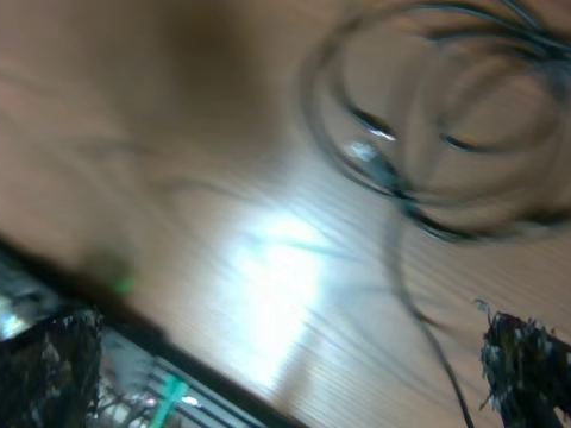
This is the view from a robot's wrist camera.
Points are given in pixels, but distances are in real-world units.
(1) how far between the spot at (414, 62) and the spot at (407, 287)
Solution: 19.0 cm
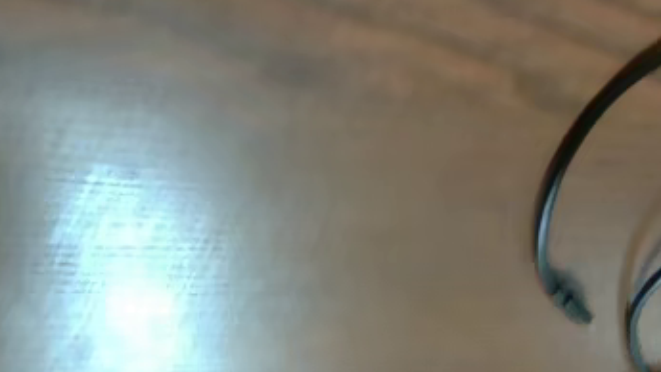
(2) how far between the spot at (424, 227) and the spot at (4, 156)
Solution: 13.2 cm
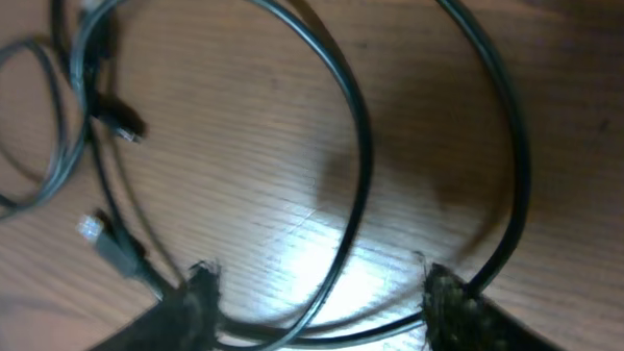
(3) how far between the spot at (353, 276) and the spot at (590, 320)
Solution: 8.3 cm
